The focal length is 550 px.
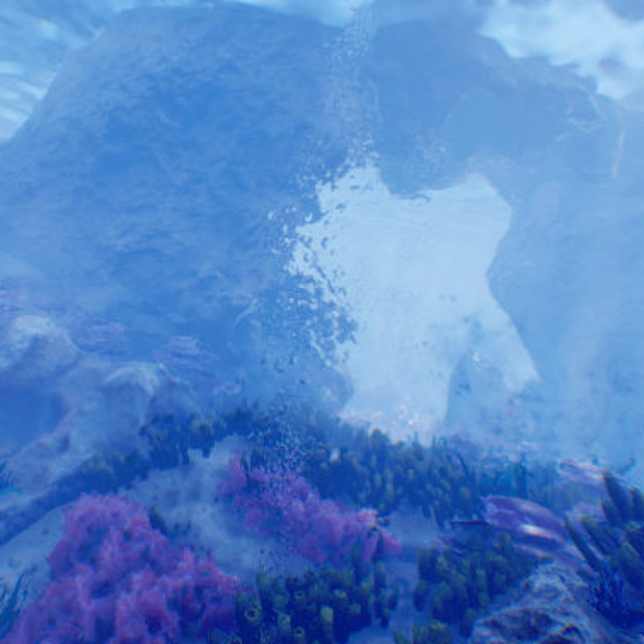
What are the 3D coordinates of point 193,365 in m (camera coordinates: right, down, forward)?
(-3.27, 1.02, 13.45)

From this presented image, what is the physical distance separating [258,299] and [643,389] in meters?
13.7

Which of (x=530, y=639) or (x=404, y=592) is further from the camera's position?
(x=404, y=592)

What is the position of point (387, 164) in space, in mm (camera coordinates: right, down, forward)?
(2304, -5923, 20192)

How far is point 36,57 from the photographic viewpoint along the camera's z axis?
18872 mm

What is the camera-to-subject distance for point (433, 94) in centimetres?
1651

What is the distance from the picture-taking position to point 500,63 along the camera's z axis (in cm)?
1572

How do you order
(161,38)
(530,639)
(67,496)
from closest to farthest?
(530,639)
(67,496)
(161,38)

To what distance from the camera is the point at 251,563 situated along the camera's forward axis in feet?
25.3

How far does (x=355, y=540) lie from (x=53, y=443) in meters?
5.49

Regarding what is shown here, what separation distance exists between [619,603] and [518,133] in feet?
54.6

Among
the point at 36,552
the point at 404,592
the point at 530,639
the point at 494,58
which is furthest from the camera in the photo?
the point at 494,58

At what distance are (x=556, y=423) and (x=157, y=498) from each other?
1924 centimetres

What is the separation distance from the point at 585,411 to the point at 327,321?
35.7 feet

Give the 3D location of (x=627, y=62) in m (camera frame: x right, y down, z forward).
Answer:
(8.84, -7.78, 16.83)

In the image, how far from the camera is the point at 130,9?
14.8 m

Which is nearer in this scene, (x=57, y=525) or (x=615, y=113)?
(x=57, y=525)

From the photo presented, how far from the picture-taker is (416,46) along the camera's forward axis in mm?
15402

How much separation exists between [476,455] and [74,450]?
803 cm

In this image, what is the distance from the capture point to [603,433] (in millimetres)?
22281

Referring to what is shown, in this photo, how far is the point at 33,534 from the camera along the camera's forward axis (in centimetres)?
829

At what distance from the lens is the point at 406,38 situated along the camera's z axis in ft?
50.0

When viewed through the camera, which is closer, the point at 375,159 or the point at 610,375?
the point at 375,159
